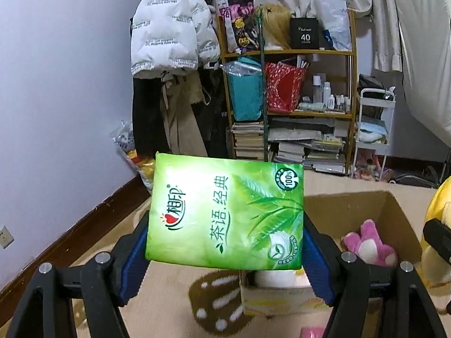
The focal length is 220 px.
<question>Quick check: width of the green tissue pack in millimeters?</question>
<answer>49 mm</answer>
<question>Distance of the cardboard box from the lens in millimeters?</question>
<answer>254 mm</answer>
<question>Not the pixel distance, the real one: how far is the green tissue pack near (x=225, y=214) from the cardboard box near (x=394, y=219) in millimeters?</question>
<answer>322 mm</answer>
